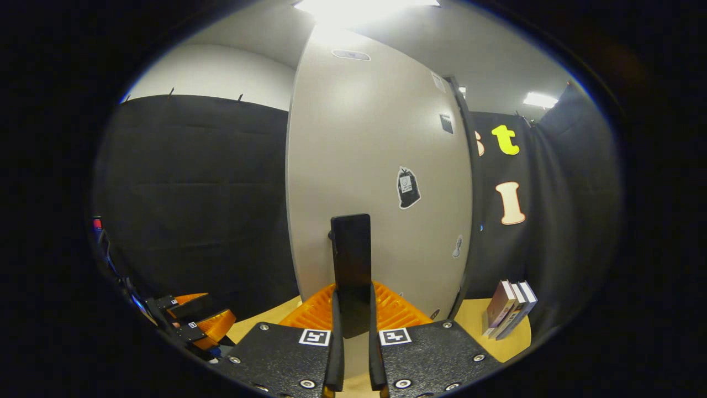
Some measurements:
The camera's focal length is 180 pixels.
1. distance from camera to the point at (407,155)?
A. 4.2 inches B. 7.1 inches
B
2. i need the depth for the point at (393,123)
A. 11.3 inches B. 6.7 inches
B
3. For the point at (374,193) and the point at (317,157), whose distance to the camera is larger?
A. the point at (317,157) B. the point at (374,193)
B
